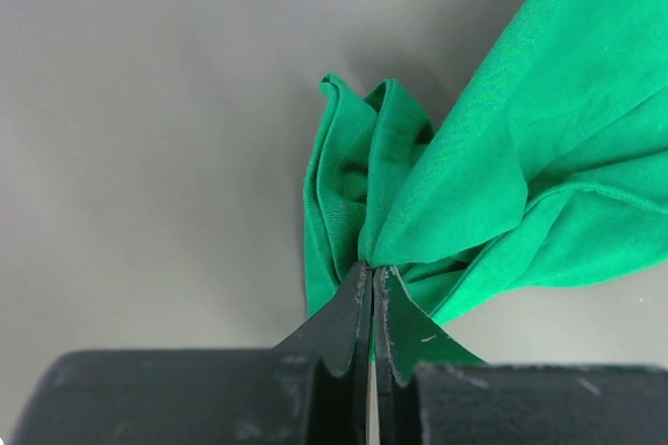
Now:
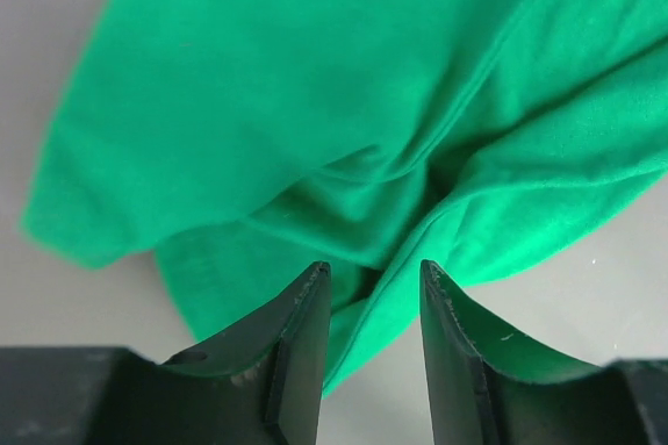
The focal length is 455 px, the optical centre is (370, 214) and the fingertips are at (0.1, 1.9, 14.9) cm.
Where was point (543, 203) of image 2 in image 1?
[617, 233]
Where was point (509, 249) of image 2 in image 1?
[584, 261]
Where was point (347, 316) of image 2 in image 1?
[444, 279]
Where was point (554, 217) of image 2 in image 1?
[624, 246]
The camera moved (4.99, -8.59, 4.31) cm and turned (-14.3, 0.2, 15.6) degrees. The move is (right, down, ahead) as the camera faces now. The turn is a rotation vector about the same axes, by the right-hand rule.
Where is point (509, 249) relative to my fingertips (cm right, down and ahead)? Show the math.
In image 1: (584, 261)
Lens distortion: small
With the camera's turn undone = (584, 261) rotated by (14.3, -0.2, -15.6) degrees = (576, 88)
Shift in y = 88 - 249 = -161 px
Pixels from centre = 88 - 214 = -126 px
Depth = (focal length * move down - pixels from centre * move ahead) / shift = (455 * (-8.59) - (-126) * 4.31) / (-161) = (-3908.45 - (-543.06)) / (-161) = -3365.39 / (-161) = 20.9 cm
Right of the camera = (x - centre x) * depth / focal length = (509 - 370) * 20.9 / 455 = 6.4 cm
Down from the camera = (y - centre y) * depth / focal length = (249 - 214) * 20.9 / 455 = 1.6 cm
From the fingertips = (right, down, depth) - fingertips = (6.4, 1.6, 20.9) - (0.1, 1.9, 14.9) = (6.3, -0.3, 6.0) cm
Between the fingers? no
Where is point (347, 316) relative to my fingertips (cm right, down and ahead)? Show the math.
In image 1: (444, 279)
Lens distortion: small
With the camera's turn undone = (444, 279) rotated by (14.3, -0.2, -15.6) degrees = (442, 144)
Shift in y = 144 - 316 = -172 px
Pixels from centre = 144 - 214 = -70 px
Depth = (focal length * move down - pixels from centre * move ahead) / shift = (455 * (-8.59) - (-70) * 4.31) / (-172) = (-3908.45 - (-301.7)) / (-172) = -3606.75 / (-172) = 21.0 cm
Right of the camera = (x - centre x) * depth / focal length = (347 - 370) * 21.0 / 455 = -1.1 cm
Down from the camera = (y - centre y) * depth / focal length = (316 - 214) * 21.0 / 455 = 4.7 cm
From the fingertips = (right, down, depth) - fingertips = (-1.1, 4.7, 21.0) - (0.1, 1.9, 14.9) = (-1.2, 2.8, 6.1) cm
Between the fingers? no
